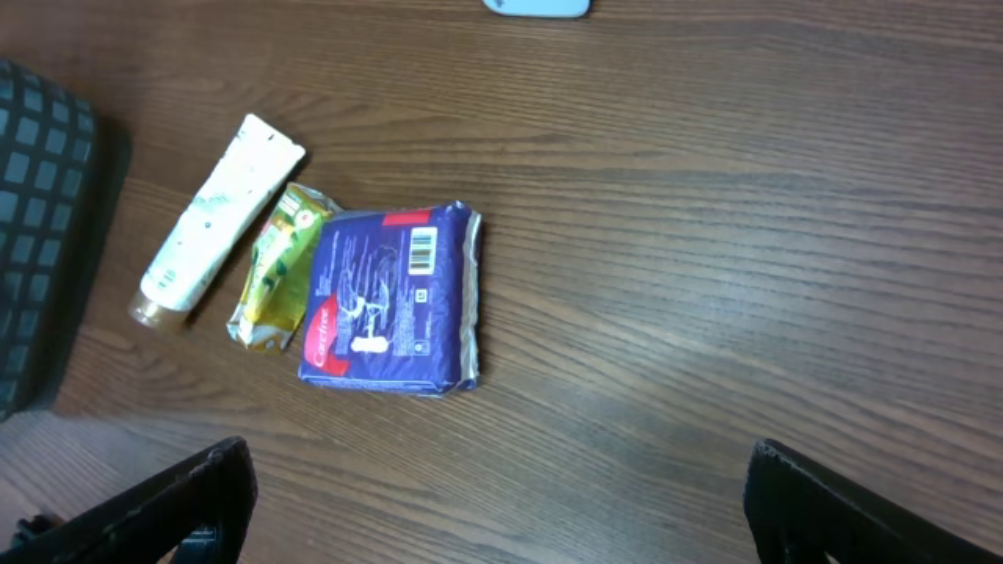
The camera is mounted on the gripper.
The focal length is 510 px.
If the camera image is displayed rotated a half-turn, which side, right or left, would the barcode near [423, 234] be on relative to the tube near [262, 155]? Answer in JSON.
Answer: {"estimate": "left"}
Trimming the picture from its right side, which would disappear sooner: the tube or the barcode? Answer in JSON.
Answer: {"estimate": "the barcode"}
